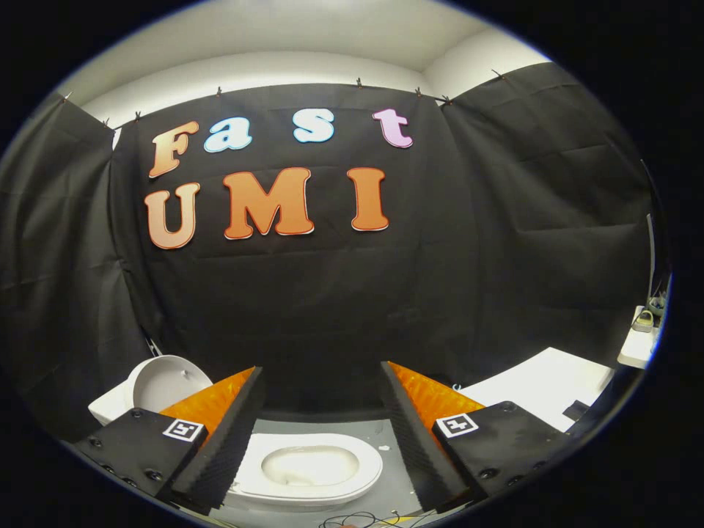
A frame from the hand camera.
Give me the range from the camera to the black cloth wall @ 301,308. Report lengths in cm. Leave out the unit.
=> 99.7
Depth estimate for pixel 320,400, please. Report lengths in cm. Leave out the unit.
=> 104.5
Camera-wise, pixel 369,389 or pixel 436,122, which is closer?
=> pixel 369,389
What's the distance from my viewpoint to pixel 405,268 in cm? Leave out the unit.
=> 108.1
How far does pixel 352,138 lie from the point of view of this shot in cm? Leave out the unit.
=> 107.9
